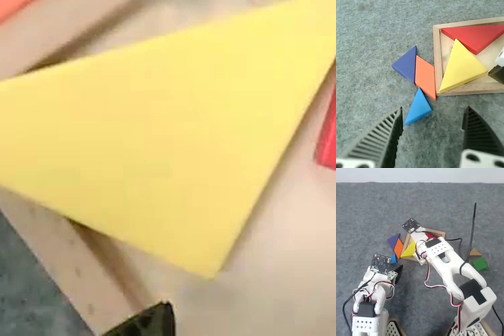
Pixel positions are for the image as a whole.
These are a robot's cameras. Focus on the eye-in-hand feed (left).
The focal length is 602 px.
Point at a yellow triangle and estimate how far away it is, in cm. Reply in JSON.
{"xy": [143, 123], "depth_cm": 12.1}
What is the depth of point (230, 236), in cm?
13.3
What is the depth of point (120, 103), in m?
0.118
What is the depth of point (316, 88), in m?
0.132
